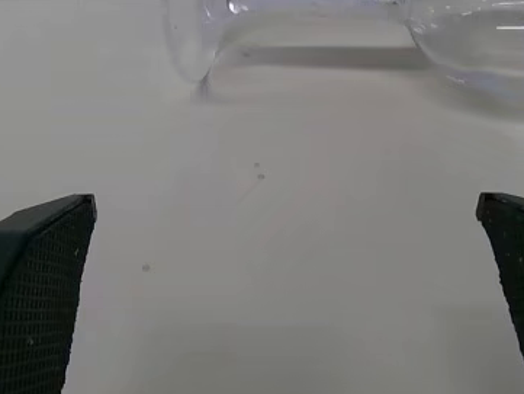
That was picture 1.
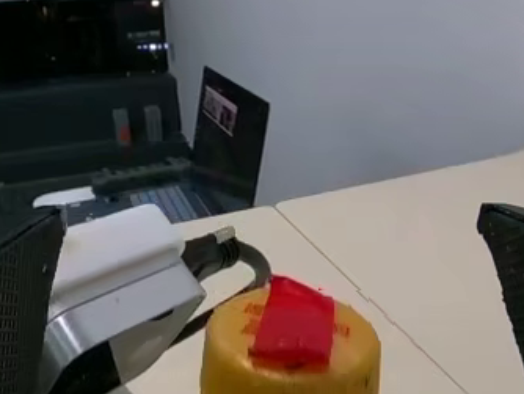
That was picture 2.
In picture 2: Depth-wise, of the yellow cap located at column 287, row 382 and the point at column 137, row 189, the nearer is the yellow cap located at column 287, row 382.
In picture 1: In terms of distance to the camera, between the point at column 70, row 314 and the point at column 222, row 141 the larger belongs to the point at column 222, row 141.
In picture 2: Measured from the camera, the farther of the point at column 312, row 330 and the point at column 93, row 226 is the point at column 93, row 226.
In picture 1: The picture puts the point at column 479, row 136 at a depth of 19.9 centimetres.
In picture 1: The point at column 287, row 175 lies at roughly 20.1 centimetres from the camera.
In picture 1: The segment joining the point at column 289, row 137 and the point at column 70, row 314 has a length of 13.4 centimetres.
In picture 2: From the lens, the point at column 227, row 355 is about 9.9 centimetres away.
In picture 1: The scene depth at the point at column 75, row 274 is 9.3 centimetres.
